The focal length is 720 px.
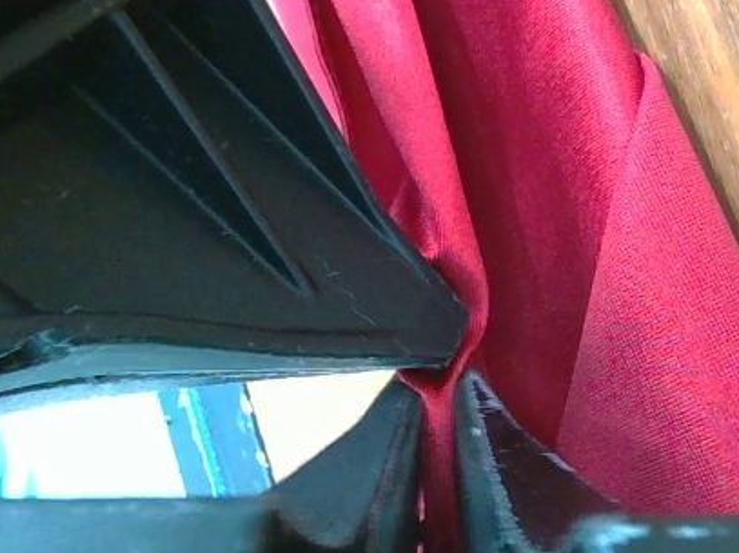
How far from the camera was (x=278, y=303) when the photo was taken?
11.0 centimetres

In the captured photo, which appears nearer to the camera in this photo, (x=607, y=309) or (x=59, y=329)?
(x=59, y=329)

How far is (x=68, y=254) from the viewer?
0.307 ft

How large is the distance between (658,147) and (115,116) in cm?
8.6

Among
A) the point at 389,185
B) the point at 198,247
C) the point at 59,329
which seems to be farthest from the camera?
the point at 389,185

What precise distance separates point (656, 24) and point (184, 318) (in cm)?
9.4

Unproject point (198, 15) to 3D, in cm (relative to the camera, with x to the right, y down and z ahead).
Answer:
(-2.6, -4.0, 11.4)

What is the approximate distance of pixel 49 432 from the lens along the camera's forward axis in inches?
30.24

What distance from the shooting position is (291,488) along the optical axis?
0.086 metres

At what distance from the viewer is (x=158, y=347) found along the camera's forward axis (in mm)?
91

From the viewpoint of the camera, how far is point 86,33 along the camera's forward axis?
0.092m

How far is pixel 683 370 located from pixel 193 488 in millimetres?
326

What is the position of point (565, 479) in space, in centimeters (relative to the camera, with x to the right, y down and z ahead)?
(2.4, 2.5, 8.6)

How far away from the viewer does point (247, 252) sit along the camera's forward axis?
110 mm

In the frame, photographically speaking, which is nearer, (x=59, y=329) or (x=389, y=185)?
(x=59, y=329)

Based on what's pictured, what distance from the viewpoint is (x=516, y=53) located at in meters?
0.135

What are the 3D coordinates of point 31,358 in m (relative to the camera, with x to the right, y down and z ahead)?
(-0.037, 0.009, 0.083)

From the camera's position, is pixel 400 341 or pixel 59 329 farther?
pixel 400 341

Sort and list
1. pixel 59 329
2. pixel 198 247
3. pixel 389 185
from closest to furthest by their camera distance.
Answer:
pixel 59 329
pixel 198 247
pixel 389 185

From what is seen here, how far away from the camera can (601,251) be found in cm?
12.5

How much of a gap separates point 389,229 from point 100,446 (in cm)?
50.8

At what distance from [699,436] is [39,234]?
10.4cm
